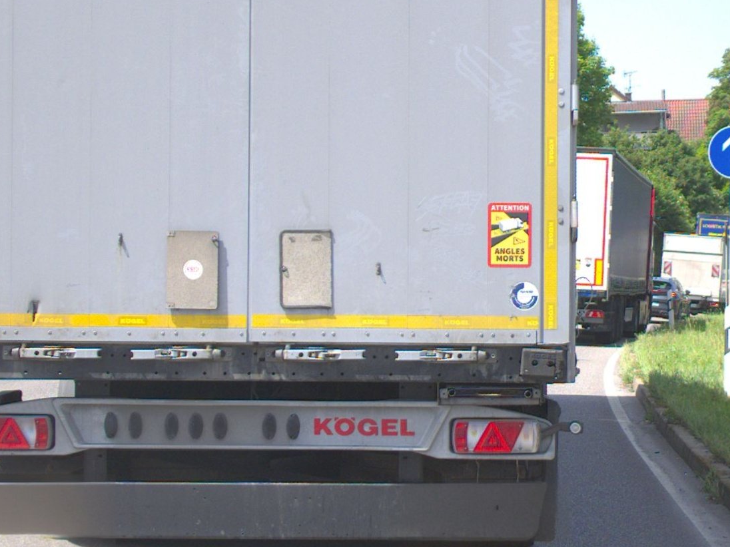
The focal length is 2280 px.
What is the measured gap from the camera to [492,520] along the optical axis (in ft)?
29.2

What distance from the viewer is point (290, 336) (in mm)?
8825

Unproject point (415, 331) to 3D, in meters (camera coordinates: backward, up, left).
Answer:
(-8.80, -0.22, -0.19)

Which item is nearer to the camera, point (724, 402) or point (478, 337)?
point (478, 337)

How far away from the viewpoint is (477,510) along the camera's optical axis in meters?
8.91

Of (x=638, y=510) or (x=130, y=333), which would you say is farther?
(x=638, y=510)

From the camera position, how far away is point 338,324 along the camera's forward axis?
879 cm

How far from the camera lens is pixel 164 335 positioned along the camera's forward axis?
8852 mm

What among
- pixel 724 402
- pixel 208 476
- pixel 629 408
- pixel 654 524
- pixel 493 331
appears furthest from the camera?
pixel 629 408

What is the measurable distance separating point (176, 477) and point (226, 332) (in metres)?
1.21

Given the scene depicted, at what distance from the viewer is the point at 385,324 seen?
28.9 feet

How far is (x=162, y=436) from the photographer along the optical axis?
9046mm

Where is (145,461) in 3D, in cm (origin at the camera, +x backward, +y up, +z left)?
(-948, -77, 91)

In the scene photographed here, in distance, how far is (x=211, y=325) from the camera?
29.0 feet

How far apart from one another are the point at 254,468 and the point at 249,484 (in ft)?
2.42

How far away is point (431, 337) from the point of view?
8794 mm

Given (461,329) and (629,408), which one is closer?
(461,329)

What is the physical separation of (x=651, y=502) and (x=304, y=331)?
19.3 feet

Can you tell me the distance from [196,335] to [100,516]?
84 centimetres

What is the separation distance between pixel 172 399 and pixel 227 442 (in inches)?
72.1

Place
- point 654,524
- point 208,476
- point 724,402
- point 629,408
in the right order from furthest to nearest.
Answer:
1. point 629,408
2. point 724,402
3. point 654,524
4. point 208,476

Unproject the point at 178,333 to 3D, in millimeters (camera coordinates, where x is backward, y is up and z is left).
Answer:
(-8837, -228, 721)

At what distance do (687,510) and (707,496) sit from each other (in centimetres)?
79
